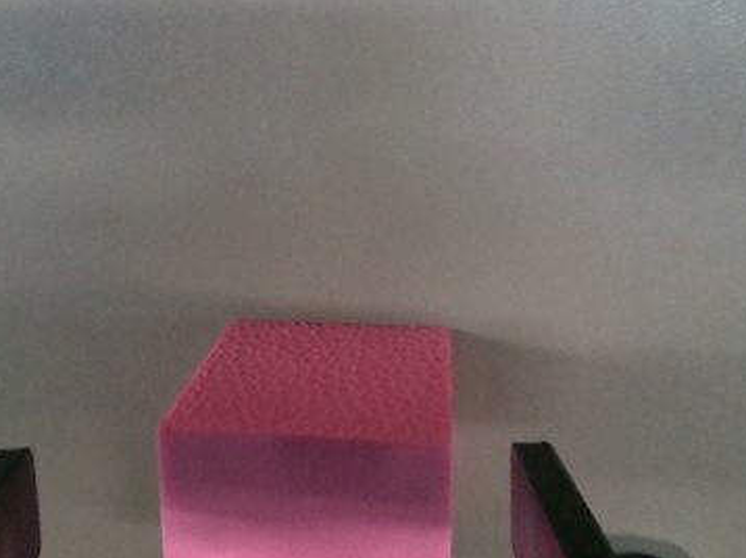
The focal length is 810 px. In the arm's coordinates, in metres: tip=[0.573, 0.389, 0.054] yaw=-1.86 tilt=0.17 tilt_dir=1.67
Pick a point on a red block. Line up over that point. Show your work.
Red block: pixel (313, 484)
Spot straight below the gripper: (276, 456)
Gap right in the picture ~ 0.008 m
Gap up in the picture ~ -0.005 m
Picture right, in the arm's axes = (cos(yaw), sin(yaw)) = (cos(-1.86), sin(-1.86)) = (-0.285, -0.958)
Picture up, in the arm's axes = (-sin(yaw), cos(yaw)) = (0.958, -0.285)
Move = gap right * picture right + gap up * picture up = 0.008 * (-0.285, -0.958) + (-0.005) * (0.958, -0.285) = (-0.007, -0.006) m
New position = tip + move = (0.573, 0.389) + (-0.007, -0.006) = (0.566, 0.383) m
Length of the move = sqrt((-0.007)**2 + (-0.006)**2) = 0.009 m
Lined up before moving (within 0.02 m)? 0.009 < 0.02, so yes
